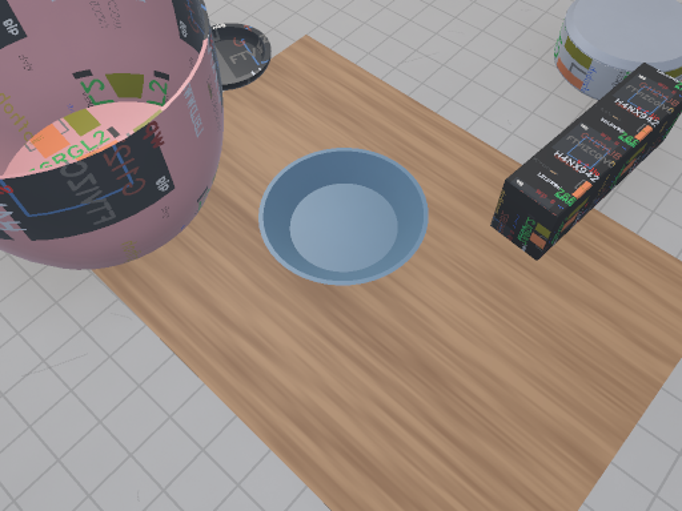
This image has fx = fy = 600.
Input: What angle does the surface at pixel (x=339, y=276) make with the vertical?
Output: 48 deg
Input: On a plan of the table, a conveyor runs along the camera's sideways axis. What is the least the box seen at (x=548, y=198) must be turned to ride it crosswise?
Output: 49 deg
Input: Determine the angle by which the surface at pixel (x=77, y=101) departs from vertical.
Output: 24 deg
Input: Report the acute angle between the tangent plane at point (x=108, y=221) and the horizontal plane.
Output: 84 deg
